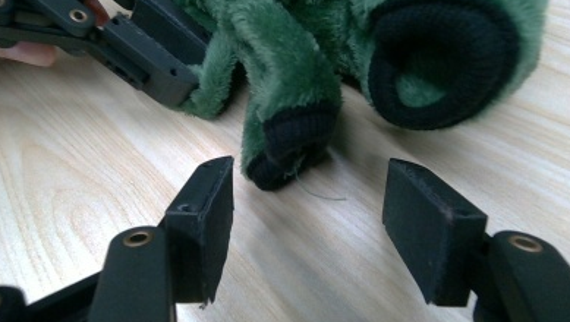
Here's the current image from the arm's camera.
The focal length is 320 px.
- Checking: how far is the black cuff at <290, 147> from my camera right now (mm)?
- About 105 millimetres
- What depth does the camera see the point at <327, 41> at (mm)?
- About 130 millimetres
- distance camera the point at <134, 226>
Measure in mm.
- About 124 millimetres
- The point at <438, 59> is how far from the camera (mm)?
- About 91 millimetres
- Does the point at <131, 119> appear closer to the camera than the point at <501, 6> in this picture? (yes/no)
- No
- Has the point at <219, 120> got more than 300 millimetres of space between it and the camera? (yes/no)
- No
